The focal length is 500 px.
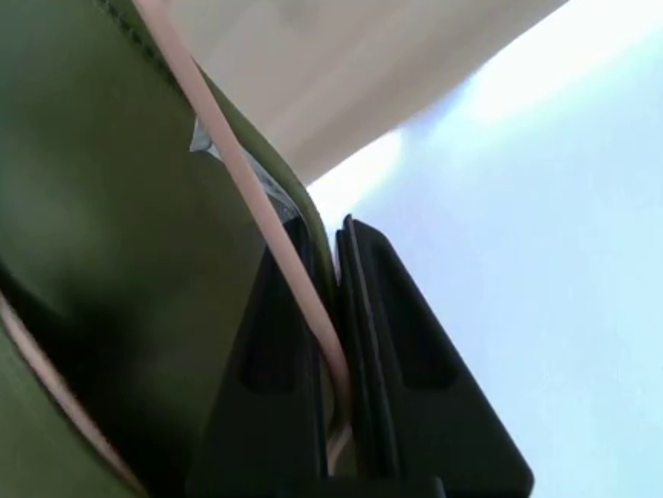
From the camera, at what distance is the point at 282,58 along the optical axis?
0.86 meters

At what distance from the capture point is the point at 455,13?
79.6 centimetres

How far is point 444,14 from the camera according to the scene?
79.8cm

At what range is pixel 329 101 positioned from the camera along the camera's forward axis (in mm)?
940

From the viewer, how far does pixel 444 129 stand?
2.957ft

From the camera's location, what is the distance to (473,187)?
84.7cm

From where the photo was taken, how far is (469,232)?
838 mm

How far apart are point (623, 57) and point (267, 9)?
0.52m

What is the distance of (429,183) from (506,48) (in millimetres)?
244

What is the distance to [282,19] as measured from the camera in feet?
2.64

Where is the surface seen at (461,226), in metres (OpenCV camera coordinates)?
(0.213, -0.037, 0.849)

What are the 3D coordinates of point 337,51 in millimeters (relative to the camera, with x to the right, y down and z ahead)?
(9, -331, 852)

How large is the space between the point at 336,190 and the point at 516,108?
0.38 metres

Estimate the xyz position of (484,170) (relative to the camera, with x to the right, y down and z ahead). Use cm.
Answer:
(24.6, -12.6, 83.9)

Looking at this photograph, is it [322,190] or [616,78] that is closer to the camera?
[616,78]

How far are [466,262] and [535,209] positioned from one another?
13.3 cm

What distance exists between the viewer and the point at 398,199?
94.2 cm

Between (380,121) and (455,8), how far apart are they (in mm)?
243
